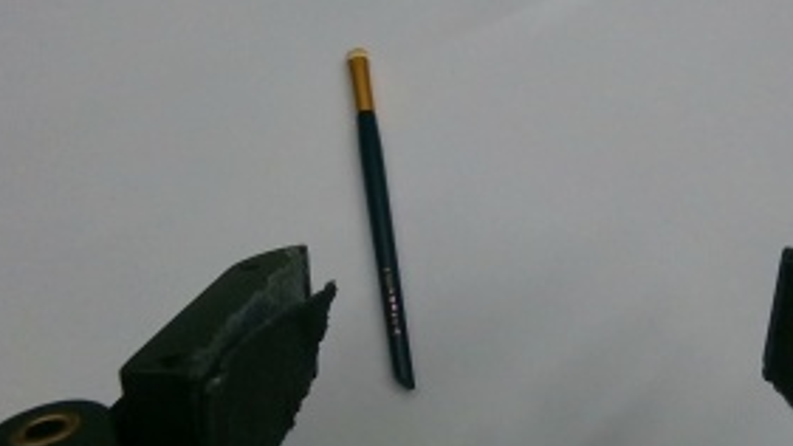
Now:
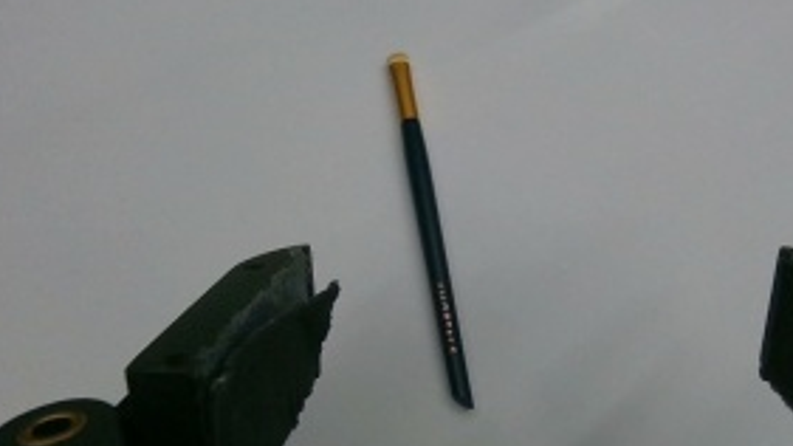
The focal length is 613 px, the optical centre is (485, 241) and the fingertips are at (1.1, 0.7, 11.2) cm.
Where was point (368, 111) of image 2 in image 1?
[326, 106]
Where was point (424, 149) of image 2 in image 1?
[379, 140]
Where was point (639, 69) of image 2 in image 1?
[597, 67]
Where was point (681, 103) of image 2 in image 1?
[640, 101]
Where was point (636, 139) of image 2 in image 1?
[594, 136]
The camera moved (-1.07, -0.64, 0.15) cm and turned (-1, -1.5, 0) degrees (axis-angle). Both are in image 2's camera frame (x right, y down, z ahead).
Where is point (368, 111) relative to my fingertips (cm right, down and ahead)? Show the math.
Match in image 1: (326, 106)
Lens distortion: small
Without the rotation = (326, 106) rotated by (1, 1.5, 0) degrees = (342, 96)
Shift in x = 342 - 368 = -26 px
Pixels from centre = 342 - 485 = -143 px
Depth = (focal length * move right - pixels from centre * move ahead) / shift = (613 * (-1.07) - (-143) * 0.15) / (-26) = (-655.91 - (-21.45)) / (-26) = -634.46 / (-26) = 24.4 cm
Right of the camera = (x - centre x) * depth / focal length = (368 - 485) * 24.4 / 613 = -4.7 cm
Down from the camera = (y - centre y) * depth / focal length = (111 - 241) * 24.4 / 613 = -5.2 cm
Offset = (right, down, depth) - fingertips = (-4.7, -5.2, 24.4) - (1.1, 0.7, 11.2) = (-5.8, -5.9, 13.2) cm
Between the fingers? no
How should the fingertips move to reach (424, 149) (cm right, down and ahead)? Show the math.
Match in image 1: (379, 140)
Lens distortion: small
Without the rotation = (379, 140) rotated by (1, 1.5, 0) degrees = (395, 129)
Shift in x = 395 - 424 = -29 px
Pixels from centre = 395 - 485 = -90 px
Depth = (focal length * move right - pixels from centre * move ahead) / shift = (613 * (-1.07) - (-90) * 0.15) / (-29) = (-655.91 - (-13.5)) / (-29) = -642.41 / (-29) = 22.2 cm
Right of the camera = (x - centre x) * depth / focal length = (424 - 485) * 22.2 / 613 = -2.2 cm
Down from the camera = (y - centre y) * depth / focal length = (149 - 241) * 22.2 / 613 = -3.3 cm
Offset = (right, down, depth) - fingertips = (-2.2, -3.3, 22.2) - (1.1, 0.7, 11.2) = (-3.3, -4.0, 11.0) cm
Between the fingers? no
